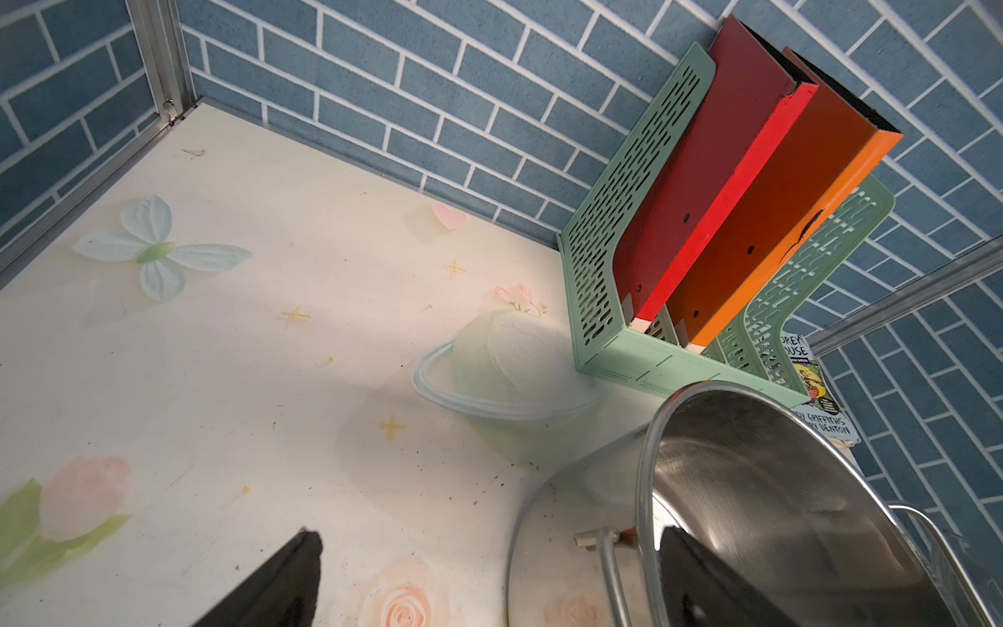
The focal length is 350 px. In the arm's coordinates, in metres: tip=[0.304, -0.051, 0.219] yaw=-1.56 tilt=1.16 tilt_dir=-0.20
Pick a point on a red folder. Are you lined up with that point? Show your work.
Red folder: pixel (760, 92)
Going straight down, the gripper lands at: (364, 587)
Gap right in the image ≈ 0.189 m
Gap up in the image ≈ 0.280 m
Image right, in the arm's axes = (cos(yaw), sin(yaw)) = (cos(-1.56), sin(-1.56)) = (0.011, -1.000)
Image up, in the arm's axes = (-sin(yaw), cos(yaw)) = (1.000, 0.011)
Move = gap right · image right + gap up · image up = 0.189 · (0.011, -1.000) + 0.280 · (1.000, 0.011) = (0.282, -0.186) m
Goal = tip + move = (0.304, -0.051) + (0.282, -0.186) = (0.586, -0.237) m
Distance to move = √(0.282² + (-0.186)²) = 0.338 m
Lined up (within 0.02 m)? 0.338 ≥ 0.02, so no
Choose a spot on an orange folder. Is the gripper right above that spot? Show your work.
Orange folder: pixel (841, 138)
Going straight down, the gripper lands at: (364, 587)
Gap right in the image ≈ 0.260 m
Gap up in the image ≈ 0.261 m
Image right, in the arm's axes = (cos(yaw), sin(yaw)) = (cos(-1.56), sin(-1.56)) = (0.011, -1.000)
Image up, in the arm's axes = (-sin(yaw), cos(yaw)) = (1.000, 0.011)
Move = gap right · image right + gap up · image up = 0.260 · (0.011, -1.000) + 0.261 · (1.000, 0.011) = (0.264, -0.257) m
Goal = tip + move = (0.304, -0.051) + (0.264, -0.257) = (0.568, -0.308) m
Distance to move = √(0.264² + (-0.257)²) = 0.368 m
Lined up (within 0.02 m)? 0.368 ≥ 0.02, so no
